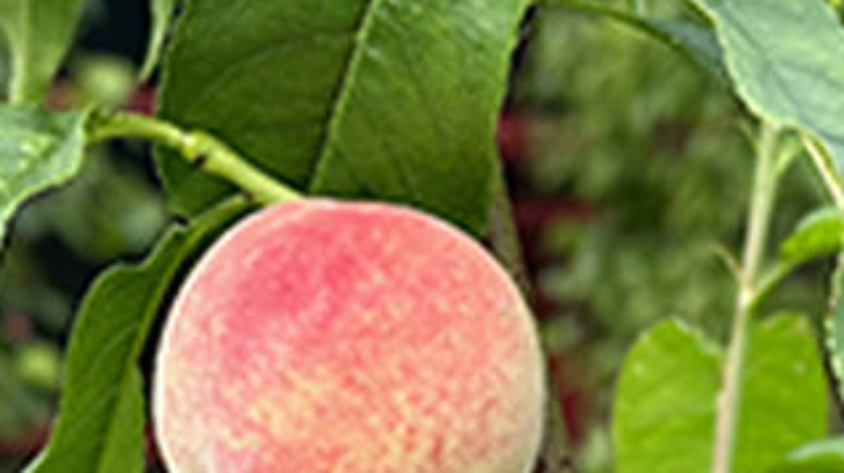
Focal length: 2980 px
Camera-to-peach seen at (346, 397) range? Answer in centimetres. 40.8
Tell me the distance from the viewpoint to the peach fruit stem seen at (195, 152). Answer in centimetres. 40.6
Depth reading at the spot at pixel (372, 402)? Answer in centimetres. 40.7
Tell me the distance between the camera and the spot at pixel (104, 439). Answer in centimetres. 44.5
What is the depth value of the spot at pixel (248, 38)? Answer in centimetres. 39.9
Looking at this photo, what's the depth of the spot at pixel (104, 394)? Answer in centimetres. 43.9
